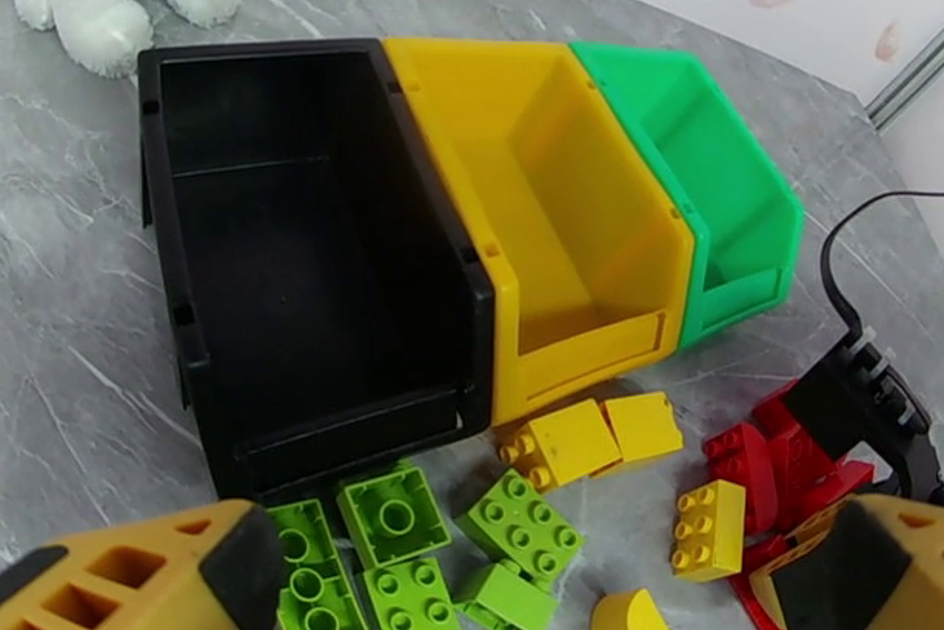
Which side of the frame should the arm head for if it wants to touch the black bin at pixel column 330, row 293: right or left?
left
Swinging the camera to the right, is the yellow lego at pixel column 715, row 509 lost from view later or earlier than the middle of the current shot?
later
Suppose the image is mirrored across its horizontal midline. Is the yellow lego at pixel column 715, row 509 then left or right of centre?
right
If you counted objects on each side of the photo's vertical midline, which side's count, right or left, would leave out the black bin at pixel column 330, row 293?
right
